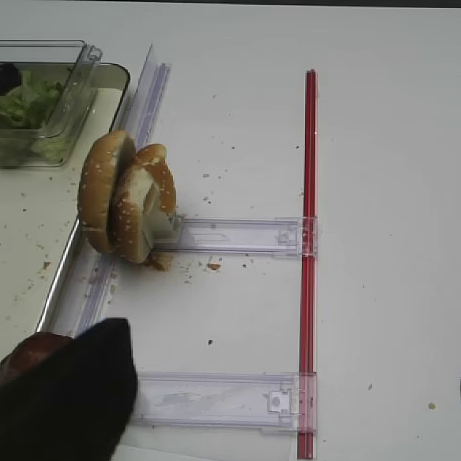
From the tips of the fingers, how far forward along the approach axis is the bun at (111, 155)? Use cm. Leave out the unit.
22.6
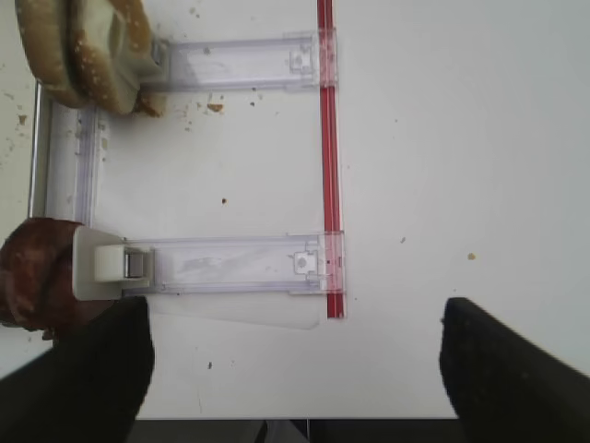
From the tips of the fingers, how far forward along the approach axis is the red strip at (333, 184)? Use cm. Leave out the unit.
18.0
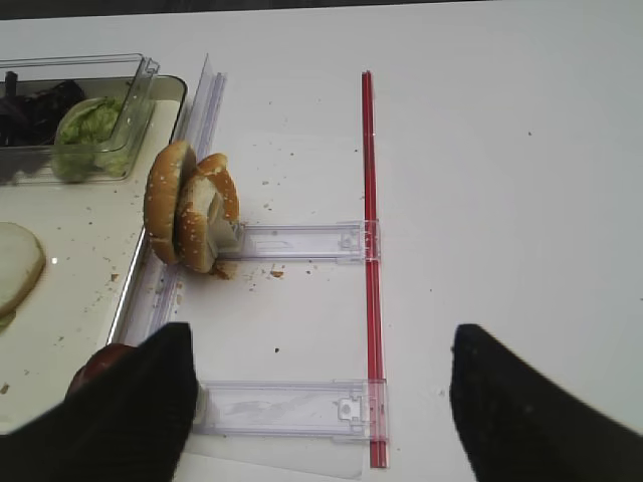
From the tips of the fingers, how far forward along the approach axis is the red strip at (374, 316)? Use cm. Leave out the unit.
21.7
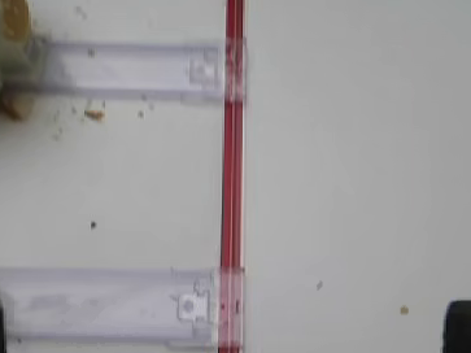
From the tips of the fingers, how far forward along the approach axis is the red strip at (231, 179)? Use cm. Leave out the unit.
21.2
